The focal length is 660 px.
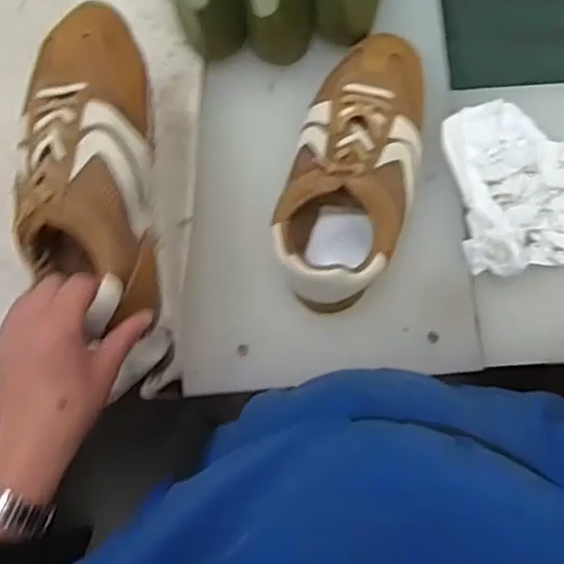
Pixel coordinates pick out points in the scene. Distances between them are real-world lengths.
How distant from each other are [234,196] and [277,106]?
92 mm

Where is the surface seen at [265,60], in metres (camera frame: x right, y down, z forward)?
(-0.016, -0.207, 0.599)

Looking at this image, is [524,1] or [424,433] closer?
[424,433]

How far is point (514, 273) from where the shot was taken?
533 mm

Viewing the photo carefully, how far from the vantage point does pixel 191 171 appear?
1.929ft

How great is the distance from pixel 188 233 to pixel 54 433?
20.5cm

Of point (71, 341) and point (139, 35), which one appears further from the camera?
point (139, 35)

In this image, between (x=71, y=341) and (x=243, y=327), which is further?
(x=243, y=327)

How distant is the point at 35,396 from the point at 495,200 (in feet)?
1.195

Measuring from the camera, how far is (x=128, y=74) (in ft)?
1.616

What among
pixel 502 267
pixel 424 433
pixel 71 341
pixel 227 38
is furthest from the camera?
pixel 227 38

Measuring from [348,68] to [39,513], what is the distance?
0.391 metres

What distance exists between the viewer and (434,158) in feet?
1.846

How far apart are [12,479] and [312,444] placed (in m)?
0.191

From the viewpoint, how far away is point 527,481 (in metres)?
0.343

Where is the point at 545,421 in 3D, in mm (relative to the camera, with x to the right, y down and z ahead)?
(184, 96, 468)

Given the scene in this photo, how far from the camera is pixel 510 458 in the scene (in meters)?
0.368

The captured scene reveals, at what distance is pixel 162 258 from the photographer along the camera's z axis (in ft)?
1.910

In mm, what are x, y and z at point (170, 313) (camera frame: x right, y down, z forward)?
(-90, 23, 575)

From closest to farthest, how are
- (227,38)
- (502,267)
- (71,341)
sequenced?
1. (71,341)
2. (502,267)
3. (227,38)

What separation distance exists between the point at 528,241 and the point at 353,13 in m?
0.253

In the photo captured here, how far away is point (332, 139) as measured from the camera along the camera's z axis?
537 millimetres

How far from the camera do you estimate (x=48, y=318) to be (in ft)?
1.428
